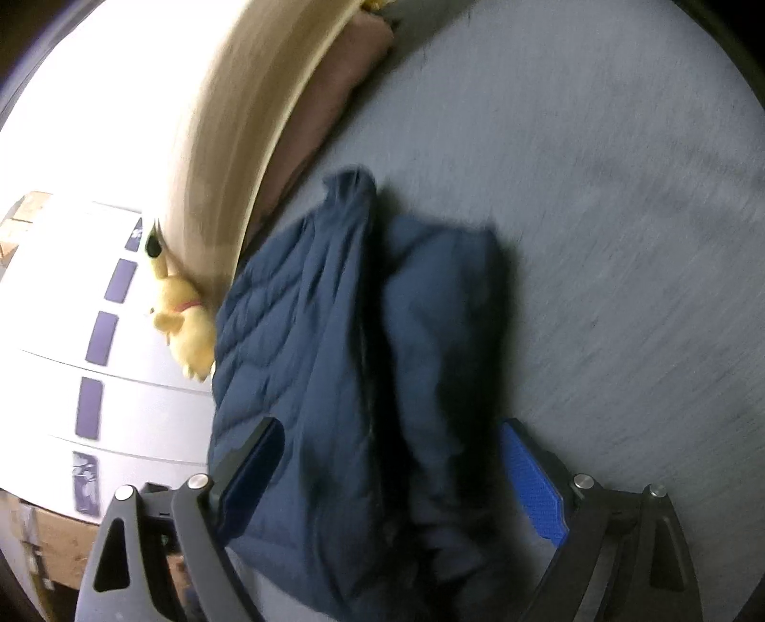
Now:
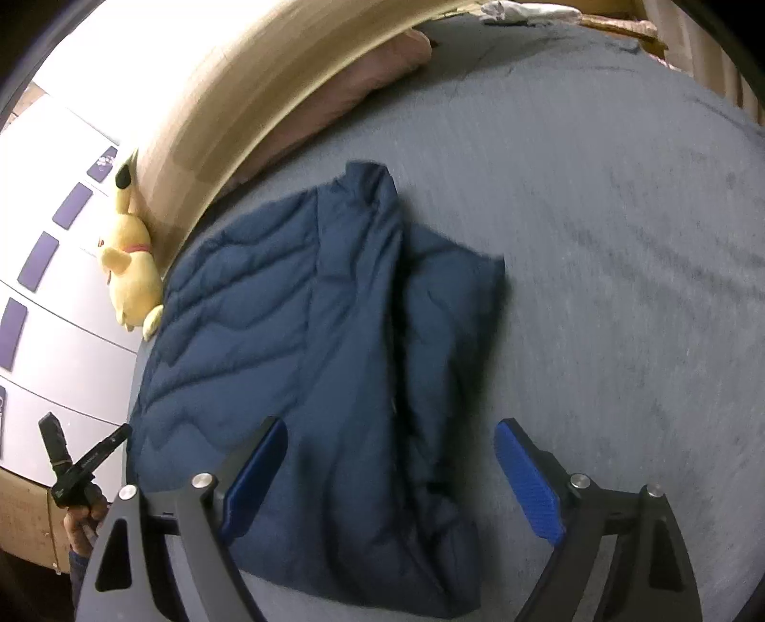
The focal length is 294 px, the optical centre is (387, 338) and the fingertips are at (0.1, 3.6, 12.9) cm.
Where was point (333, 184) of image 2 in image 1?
[324, 202]
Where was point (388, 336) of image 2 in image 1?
[358, 347]
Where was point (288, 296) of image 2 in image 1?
[292, 326]
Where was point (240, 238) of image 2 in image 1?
[258, 278]
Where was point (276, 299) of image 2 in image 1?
[284, 331]
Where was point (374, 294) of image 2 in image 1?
[337, 306]
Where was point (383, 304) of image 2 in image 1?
[348, 316]
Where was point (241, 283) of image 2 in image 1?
[262, 321]
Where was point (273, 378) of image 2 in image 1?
[288, 408]
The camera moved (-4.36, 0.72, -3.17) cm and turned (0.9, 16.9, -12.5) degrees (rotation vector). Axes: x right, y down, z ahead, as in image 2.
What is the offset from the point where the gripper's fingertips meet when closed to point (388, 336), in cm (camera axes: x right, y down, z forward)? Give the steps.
Same point in image 1: (358, 347)
Lens distortion: small
Without the rotation = (358, 347) rotated by (-0.9, -16.9, 12.5) degrees = (264, 336)
Disparity in x = 264 - 388 = -124 px
Pixels from centre = 264 - 387 = -123 px
Depth = (focal length × move right - pixels from centre × move ahead) / disparity = (294 × (-4.36) - (-123) × (-3.17)) / (-124) = (-1281.84 - 389.91) / (-124) = -1671.75 / (-124) = 13.5 cm
Right of the camera = (x - centre x) × depth / focal length = (388 - 387) × 13.5 / 294 = 0.0 cm
Down from the camera = (y - centre y) × depth / focal length = (336 - 338) × 13.5 / 294 = -0.1 cm
Offset = (right, down, depth) - fingertips = (0.0, -0.1, 13.5) - (0.1, 3.6, 12.9) = (-0.1, -3.7, 0.6) cm
Would the fingertips close on that exact spot? no
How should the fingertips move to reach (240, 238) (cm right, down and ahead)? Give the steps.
Same point in image 1: (258, 278)
Lens distortion: too large to triangulate
Depth by eye ≈ 26.3 cm
Right of the camera ≈ -15.1 cm
Down from the camera ≈ -10.2 cm
Offset = (right, down, depth) - fingertips = (-15.1, -10.2, 26.3) - (0.1, 3.6, 12.9) = (-15.2, -13.8, 13.4) cm
Would the fingertips close on that exact spot? no
